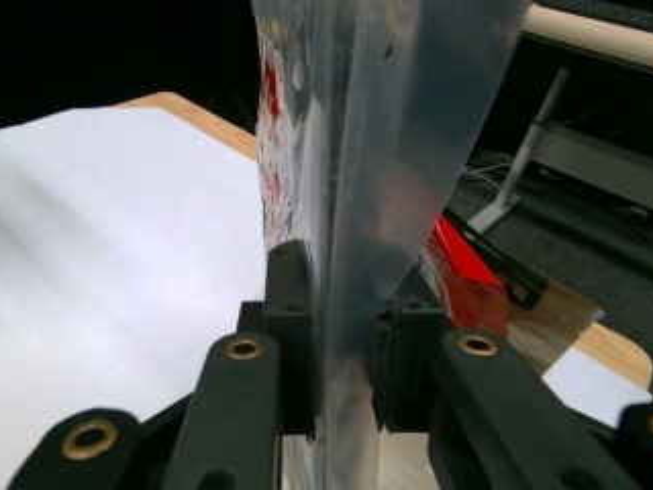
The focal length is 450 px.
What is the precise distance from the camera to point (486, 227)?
171.3 cm

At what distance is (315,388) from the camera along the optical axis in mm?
83

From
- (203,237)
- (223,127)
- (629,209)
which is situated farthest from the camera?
(629,209)

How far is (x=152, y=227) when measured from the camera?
472 mm

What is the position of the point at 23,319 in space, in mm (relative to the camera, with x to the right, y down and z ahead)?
(-259, 64, 360)

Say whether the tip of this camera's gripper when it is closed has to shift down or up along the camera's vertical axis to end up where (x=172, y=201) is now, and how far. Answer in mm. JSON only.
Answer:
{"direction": "up", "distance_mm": 58}

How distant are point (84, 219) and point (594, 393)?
20.66 inches

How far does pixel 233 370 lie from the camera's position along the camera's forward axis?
6.5cm

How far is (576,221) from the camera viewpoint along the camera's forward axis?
1872 mm

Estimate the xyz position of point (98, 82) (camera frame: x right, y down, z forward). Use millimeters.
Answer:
(-713, -509, 1337)

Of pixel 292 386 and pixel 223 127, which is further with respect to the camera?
pixel 223 127

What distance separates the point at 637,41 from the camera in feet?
3.297

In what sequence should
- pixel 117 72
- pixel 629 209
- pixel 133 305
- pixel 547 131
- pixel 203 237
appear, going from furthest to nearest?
pixel 629 209 → pixel 547 131 → pixel 117 72 → pixel 203 237 → pixel 133 305

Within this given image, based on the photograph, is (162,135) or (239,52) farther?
(239,52)

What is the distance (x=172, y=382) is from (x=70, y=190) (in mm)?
295

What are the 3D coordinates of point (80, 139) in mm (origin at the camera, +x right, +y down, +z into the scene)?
(-338, -144, 584)

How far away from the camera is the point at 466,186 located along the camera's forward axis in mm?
1955

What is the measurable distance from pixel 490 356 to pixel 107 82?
1578 mm

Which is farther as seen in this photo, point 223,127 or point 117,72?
point 117,72

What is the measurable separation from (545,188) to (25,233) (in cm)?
206.5

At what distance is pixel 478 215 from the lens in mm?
1756

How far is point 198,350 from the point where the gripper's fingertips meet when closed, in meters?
0.287

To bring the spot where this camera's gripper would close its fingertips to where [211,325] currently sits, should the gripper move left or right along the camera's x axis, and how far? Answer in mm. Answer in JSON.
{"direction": "left", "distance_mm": 103}

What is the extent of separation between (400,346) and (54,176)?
563 millimetres

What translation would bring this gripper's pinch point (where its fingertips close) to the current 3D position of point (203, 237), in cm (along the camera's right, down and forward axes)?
(-13.4, -1.4, 35.9)

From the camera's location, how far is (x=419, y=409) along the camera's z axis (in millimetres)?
82

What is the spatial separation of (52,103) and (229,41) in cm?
66.4
